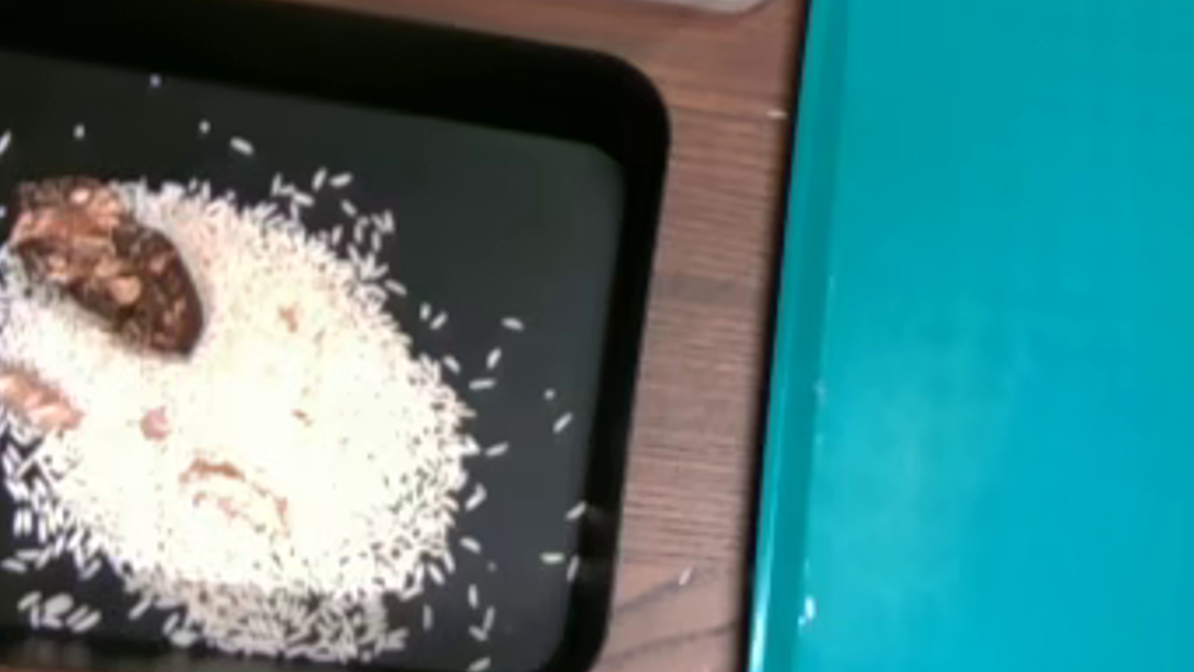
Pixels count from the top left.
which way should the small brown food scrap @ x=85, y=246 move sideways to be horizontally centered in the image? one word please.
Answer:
Right.
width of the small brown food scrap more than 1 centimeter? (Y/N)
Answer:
Y.
